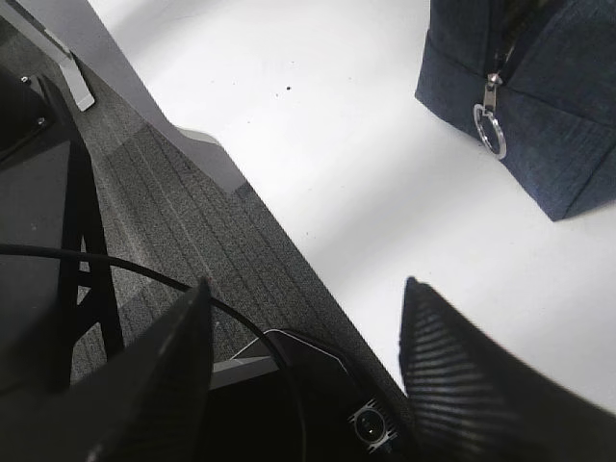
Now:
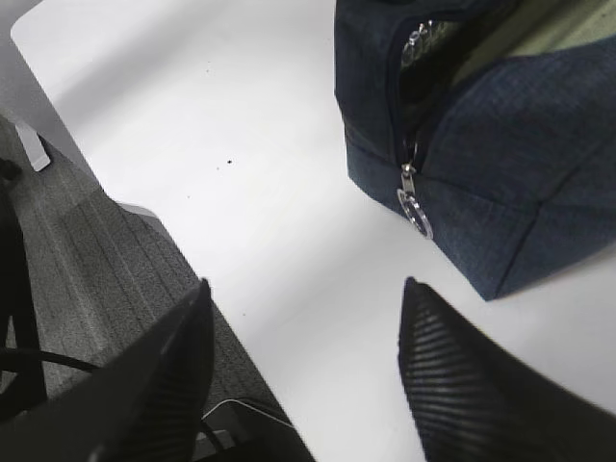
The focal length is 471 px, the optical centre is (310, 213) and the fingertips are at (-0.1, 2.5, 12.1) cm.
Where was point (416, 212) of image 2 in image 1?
[493, 129]
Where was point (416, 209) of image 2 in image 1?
[493, 125]
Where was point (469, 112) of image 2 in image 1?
[579, 14]
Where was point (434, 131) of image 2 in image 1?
[535, 36]
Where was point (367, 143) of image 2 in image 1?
[455, 49]
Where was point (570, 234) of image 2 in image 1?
out of view
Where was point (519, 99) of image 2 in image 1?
out of view
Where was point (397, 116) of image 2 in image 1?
[496, 16]
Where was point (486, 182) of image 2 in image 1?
[577, 96]
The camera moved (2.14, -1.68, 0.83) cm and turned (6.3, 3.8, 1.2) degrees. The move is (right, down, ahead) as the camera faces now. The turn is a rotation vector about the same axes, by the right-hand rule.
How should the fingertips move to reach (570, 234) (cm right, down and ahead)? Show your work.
Match in image 1: out of view, so can't triangulate
Depth ~ 20.8 cm
Right of the camera = (x - centre x) * depth / focal length = (570 - 310) * 20.8 / 471 = 11.5 cm
Down from the camera = (y - centre y) * depth / focal length = (234 - 213) * 20.8 / 471 = 0.9 cm
From the fingertips = (right, down, depth) - fingertips = (11.5, 0.9, 20.8) - (-0.1, 2.5, 12.1) = (11.6, -1.6, 8.7) cm
Would closing now pinch that exact spot? no
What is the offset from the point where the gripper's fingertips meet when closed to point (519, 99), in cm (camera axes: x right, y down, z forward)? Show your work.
Match in image 1: out of view, so can't triangulate
Depth ~ 16.7 cm
Right of the camera = (x - centre x) * depth / focal length = (519 - 310) * 16.7 / 471 = 7.4 cm
Down from the camera = (y - centre y) * depth / focal length = (99 - 213) * 16.7 / 471 = -4.0 cm
From the fingertips = (right, down, depth) - fingertips = (7.4, -4.0, 16.7) - (-0.1, 2.5, 12.1) = (7.5, -6.5, 4.6) cm
Would closing now pinch that exact spot? no
